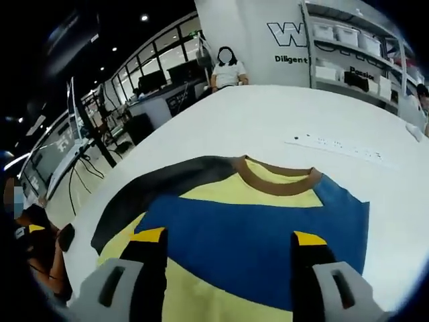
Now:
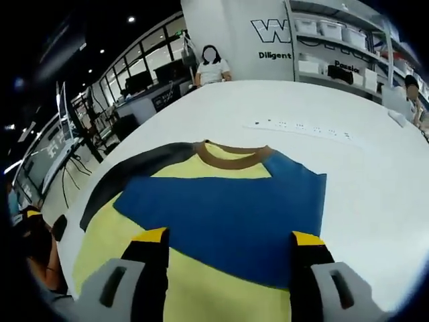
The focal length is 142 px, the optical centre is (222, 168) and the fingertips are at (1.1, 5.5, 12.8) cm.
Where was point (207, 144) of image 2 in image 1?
[248, 161]
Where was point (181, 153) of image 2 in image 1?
[217, 170]
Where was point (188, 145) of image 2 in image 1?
[224, 161]
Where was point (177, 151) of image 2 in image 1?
[210, 167]
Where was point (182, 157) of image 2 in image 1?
[219, 175]
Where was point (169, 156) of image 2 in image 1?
[201, 172]
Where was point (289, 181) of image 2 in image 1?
[339, 211]
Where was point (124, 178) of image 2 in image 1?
[146, 195]
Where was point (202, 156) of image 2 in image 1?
[244, 176]
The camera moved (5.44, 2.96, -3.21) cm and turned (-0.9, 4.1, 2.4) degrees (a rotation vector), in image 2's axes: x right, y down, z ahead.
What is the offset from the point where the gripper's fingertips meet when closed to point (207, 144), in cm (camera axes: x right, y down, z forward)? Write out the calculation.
In image 1: (248, 161)
Lens distortion: small
Corrected for the turn = (248, 161) rotated by (0.9, -4.1, -2.4) degrees = (237, 158)
Disparity in x = 237 - 207 = 30 px
Pixels from centre = 237 - 222 = 15 px
Depth = (focal length * move right - pixels from centre * move ahead) / disparity = (142 * 5.44 - 15 * (-3.21)) / 30 = (772.48 - (-48.15)) / 30 = 820.63 / 30 = 27.4 cm
Right of the camera = (x - centre x) * depth / focal length = (207 - 222) * 27.4 / 142 = -2.9 cm
Down from the camera = (y - centre y) * depth / focal length = (144 - 168) * 27.4 / 142 = -4.6 cm
Offset = (right, down, depth) - fingertips = (-2.9, -4.6, 27.4) - (1.1, 5.5, 12.8) = (-4.0, -10.1, 14.6) cm
If I closed now, would that point be between the fingertips? no
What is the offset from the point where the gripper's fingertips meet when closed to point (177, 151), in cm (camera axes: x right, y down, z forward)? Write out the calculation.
In image 1: (210, 167)
Lens distortion: too large to triangulate
Estimated depth ~ 27.1 cm
Right of the camera ~ -9.0 cm
Down from the camera ~ -3.4 cm
Offset = (right, down, depth) - fingertips = (-9.0, -3.4, 27.1) - (1.1, 5.5, 12.8) = (-10.1, -8.9, 14.3) cm
If I closed now, would that point be between the fingertips? no
